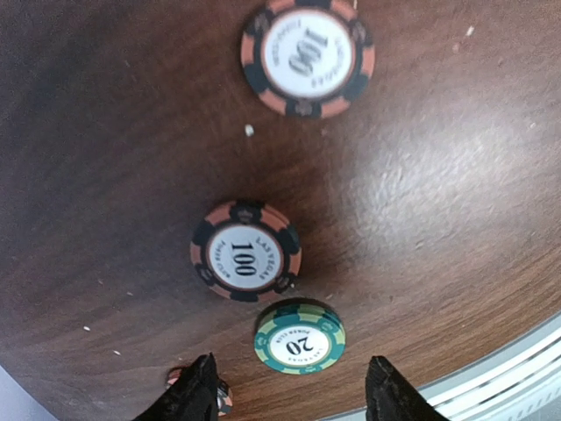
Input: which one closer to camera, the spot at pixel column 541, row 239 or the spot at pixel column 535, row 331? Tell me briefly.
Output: The spot at pixel column 541, row 239 is closer to the camera.
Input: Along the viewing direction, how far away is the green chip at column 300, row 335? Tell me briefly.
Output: Its depth is about 118 millimetres.
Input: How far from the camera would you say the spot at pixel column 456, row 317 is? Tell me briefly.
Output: About 124 millimetres.
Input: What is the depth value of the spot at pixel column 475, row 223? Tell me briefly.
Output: The depth is 105 millimetres.
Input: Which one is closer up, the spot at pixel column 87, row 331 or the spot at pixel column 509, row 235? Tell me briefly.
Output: Should be the spot at pixel column 509, row 235.
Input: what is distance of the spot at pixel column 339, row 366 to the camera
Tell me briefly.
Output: It's 136 millimetres away.
